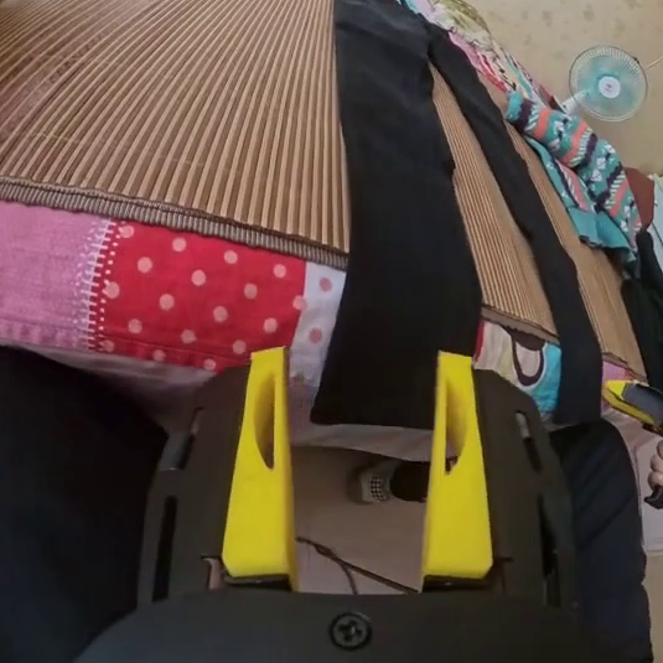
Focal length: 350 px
Camera-to-pixel (263,315) range? In inches, please. Round it.
8 inches
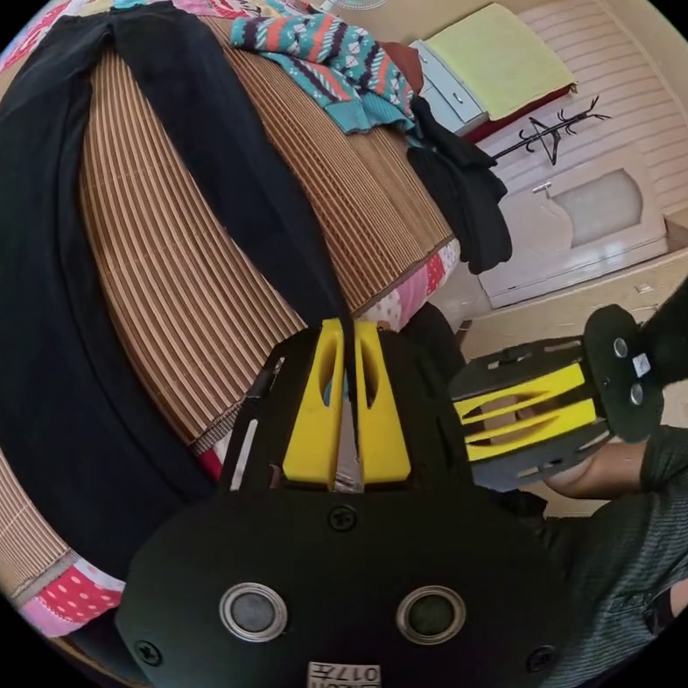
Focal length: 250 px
Camera-to-pixel (164,359) range? In inches, please. Round it.
6 inches
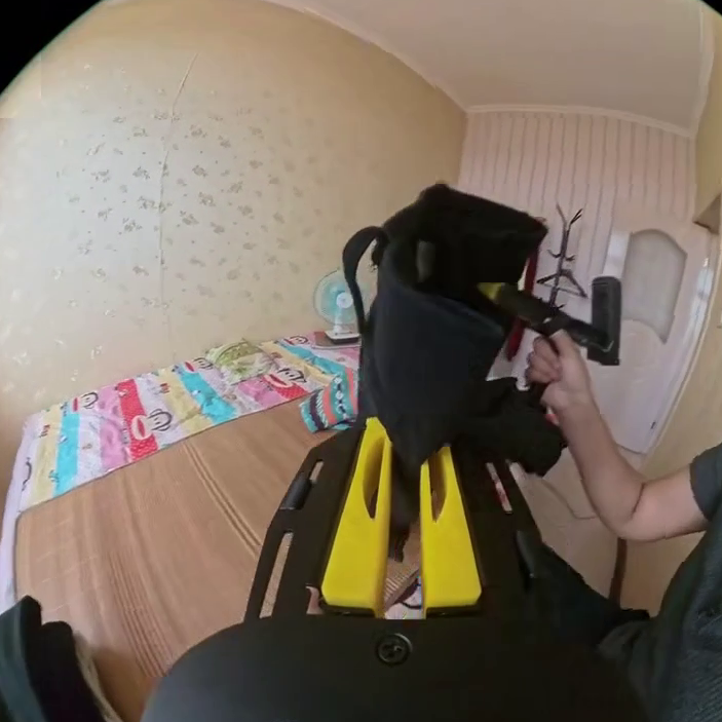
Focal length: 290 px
Camera-to-pixel (583,282) range? In inches, please. Round it.
76 inches
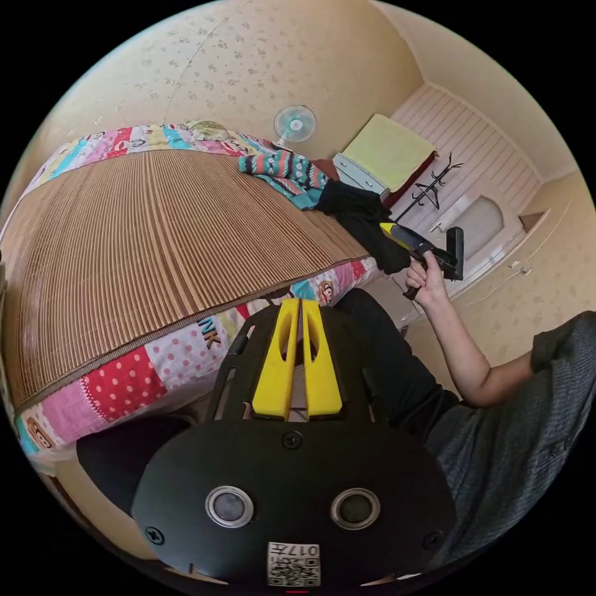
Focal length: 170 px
Camera-to-pixel (334,323) range? In inches, please. Round it.
4 inches
